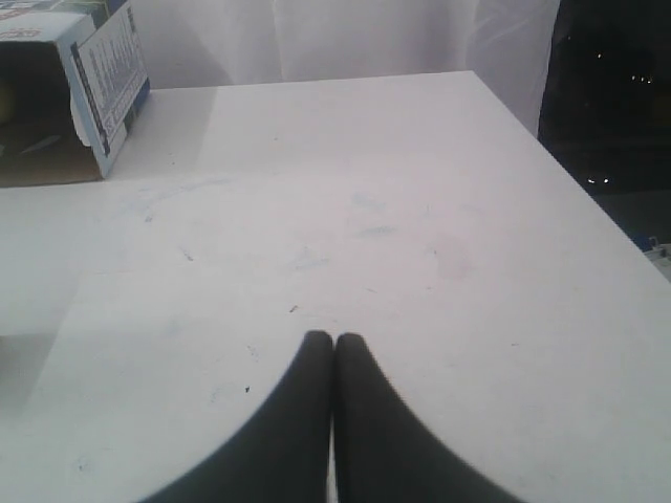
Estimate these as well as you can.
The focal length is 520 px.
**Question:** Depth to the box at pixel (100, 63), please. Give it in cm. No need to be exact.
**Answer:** About 44 cm from the camera.

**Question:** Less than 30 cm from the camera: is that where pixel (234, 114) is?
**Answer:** No.

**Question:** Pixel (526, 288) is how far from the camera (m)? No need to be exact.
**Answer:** Close to 0.30 m.

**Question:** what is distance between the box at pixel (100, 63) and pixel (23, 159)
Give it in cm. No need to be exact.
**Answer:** Roughly 10 cm.

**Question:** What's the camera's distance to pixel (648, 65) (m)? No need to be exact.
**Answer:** It's roughly 0.76 m from the lens.

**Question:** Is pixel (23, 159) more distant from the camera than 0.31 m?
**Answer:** Yes.

